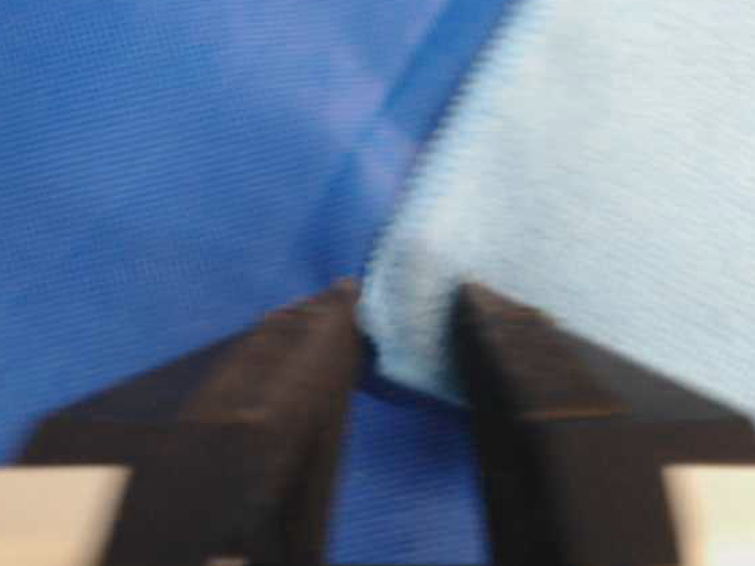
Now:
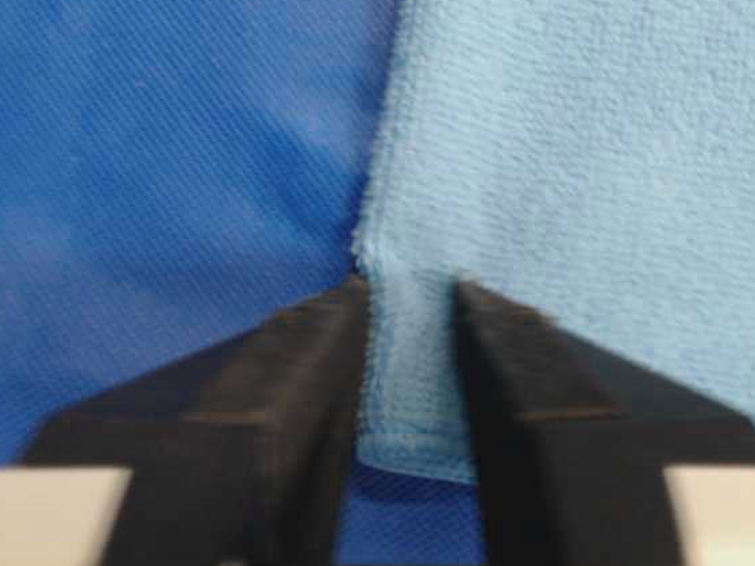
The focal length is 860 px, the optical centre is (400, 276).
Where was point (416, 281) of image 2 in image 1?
moved
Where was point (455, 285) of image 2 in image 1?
moved
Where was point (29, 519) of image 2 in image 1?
moved
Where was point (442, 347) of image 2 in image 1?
moved
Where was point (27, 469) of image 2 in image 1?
on the gripper
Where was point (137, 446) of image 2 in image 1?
on the gripper
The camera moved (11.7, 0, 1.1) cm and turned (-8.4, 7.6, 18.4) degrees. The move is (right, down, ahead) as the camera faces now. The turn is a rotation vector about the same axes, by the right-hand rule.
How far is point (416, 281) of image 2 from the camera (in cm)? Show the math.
Match in image 1: it moved, so can't triangulate
Depth ≈ 14.8 cm
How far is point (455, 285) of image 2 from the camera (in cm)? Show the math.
Match in image 1: it moved, so can't triangulate
Depth ≈ 14.8 cm
